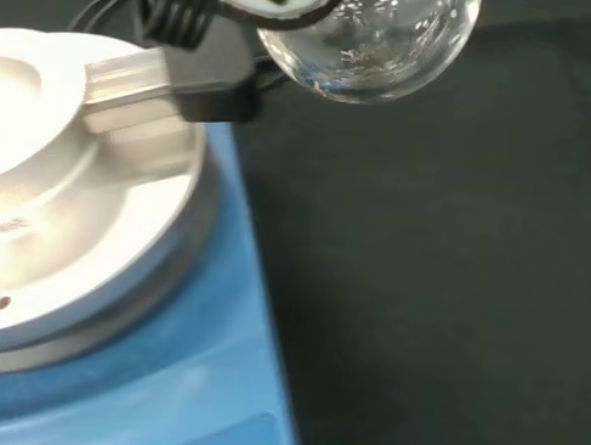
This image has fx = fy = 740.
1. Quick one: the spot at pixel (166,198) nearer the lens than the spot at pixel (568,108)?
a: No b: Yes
b
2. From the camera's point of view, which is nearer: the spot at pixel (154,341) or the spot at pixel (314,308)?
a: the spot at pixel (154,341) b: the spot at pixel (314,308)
a
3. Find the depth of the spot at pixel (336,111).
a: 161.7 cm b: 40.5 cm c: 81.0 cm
b
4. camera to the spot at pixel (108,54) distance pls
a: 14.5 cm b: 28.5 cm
b
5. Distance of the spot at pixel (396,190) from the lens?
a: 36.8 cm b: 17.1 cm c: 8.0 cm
a
